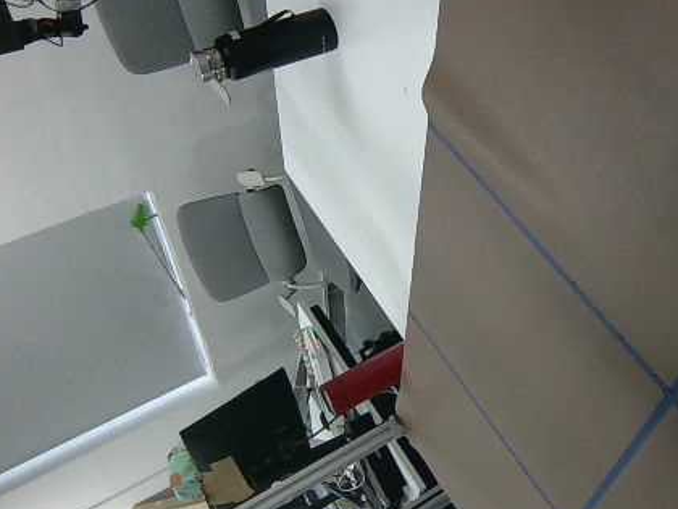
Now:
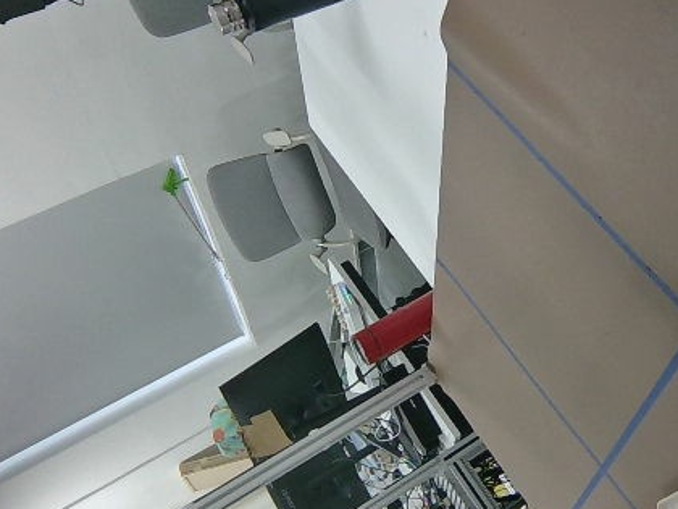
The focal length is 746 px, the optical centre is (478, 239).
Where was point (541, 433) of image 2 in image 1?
[509, 493]
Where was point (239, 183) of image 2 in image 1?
[210, 221]
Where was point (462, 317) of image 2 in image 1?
[432, 371]
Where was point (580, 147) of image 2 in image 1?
[556, 215]
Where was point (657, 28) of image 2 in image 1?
[635, 108]
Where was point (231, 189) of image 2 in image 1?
[201, 228]
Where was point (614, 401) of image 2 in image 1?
[583, 465]
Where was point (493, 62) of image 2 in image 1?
[473, 127]
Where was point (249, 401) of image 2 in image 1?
[209, 448]
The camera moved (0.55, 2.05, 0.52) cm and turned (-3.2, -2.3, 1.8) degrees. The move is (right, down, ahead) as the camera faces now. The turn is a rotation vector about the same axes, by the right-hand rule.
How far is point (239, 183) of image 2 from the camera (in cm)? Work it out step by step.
In image 1: (210, 221)
Lens distortion: small
With the camera's turn undone = (210, 221) rotated by (3.2, 2.3, -1.8) degrees = (242, 188)
Disparity in y = 188 − 183 = 5 px, too small to triangulate
Estimated depth ≈ 300.1 cm
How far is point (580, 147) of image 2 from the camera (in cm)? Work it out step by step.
In image 1: (556, 215)
Lens distortion: small
With the camera's turn undone = (556, 215) rotated by (3.2, 2.3, -1.8) degrees = (585, 170)
Disparity in y = 170 − 147 = 23 px
Pixels from centre = 170 − 239 = -69 px
Depth = (focal length × move down − pixels from centre × move ahead) ÷ disparity = (746 × 2.05 − (-69) × 0.52) ÷ 23 = (1529.3 − (-35.88)) ÷ 23 = 1565.18 ÷ 23 = 68.1 cm
